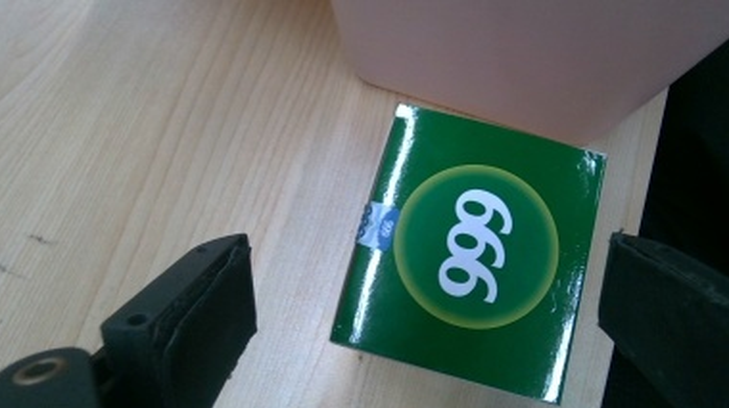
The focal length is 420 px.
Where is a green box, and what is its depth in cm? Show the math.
Position in the image: (461, 295)
Opposite edges: (443, 372), (508, 131)
Span in the image = √((508 - 443)² + (372 - 131)²) = 250 px
Real span ≈ 8.3 cm
Distance from the camera = focal length × real span / span in the image = 420 × 8.3 / 250 = 13.9 cm
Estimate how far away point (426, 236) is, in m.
0.137
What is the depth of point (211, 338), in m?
0.077
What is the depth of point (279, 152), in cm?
22.6
